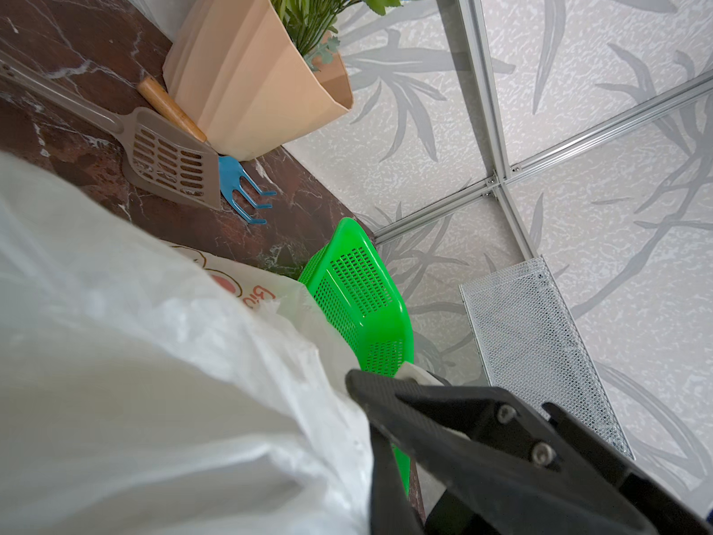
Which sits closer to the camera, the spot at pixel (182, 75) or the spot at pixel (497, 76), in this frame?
spot at pixel (182, 75)
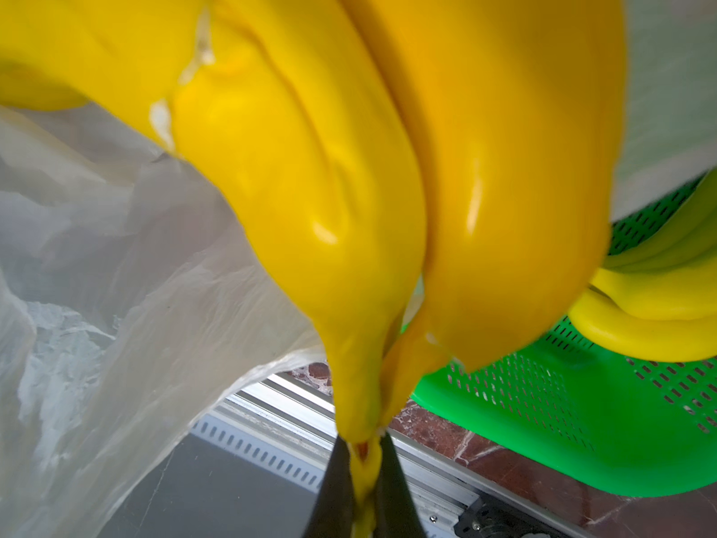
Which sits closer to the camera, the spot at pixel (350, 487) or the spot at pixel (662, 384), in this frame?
spot at pixel (350, 487)
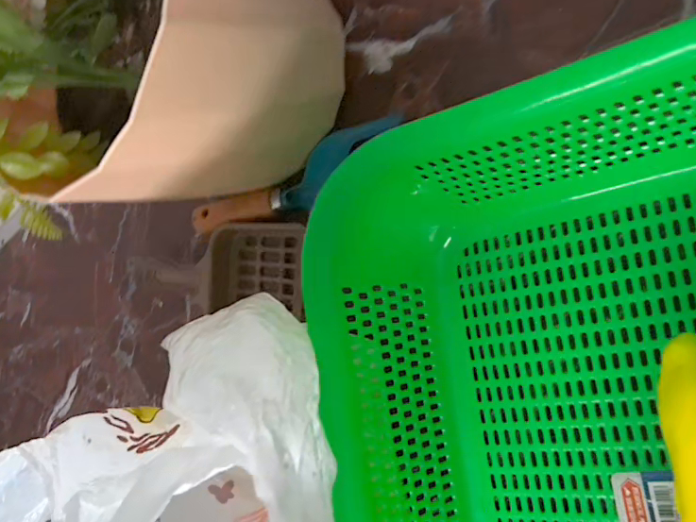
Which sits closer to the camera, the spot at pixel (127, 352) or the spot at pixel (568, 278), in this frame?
spot at pixel (568, 278)
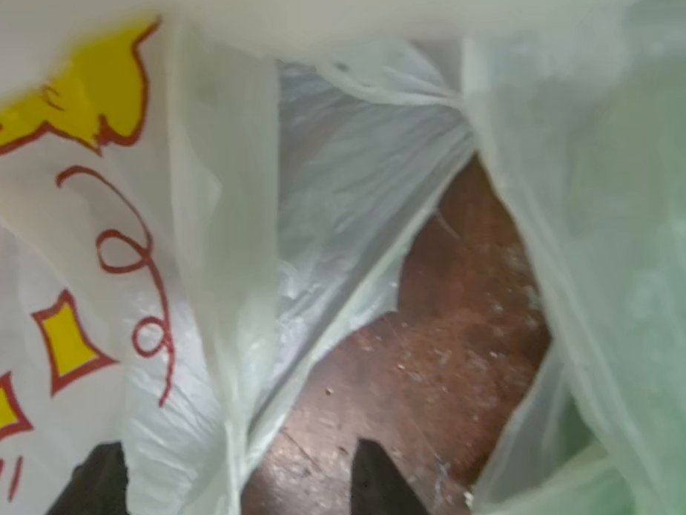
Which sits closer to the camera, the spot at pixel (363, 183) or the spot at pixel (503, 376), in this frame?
spot at pixel (363, 183)
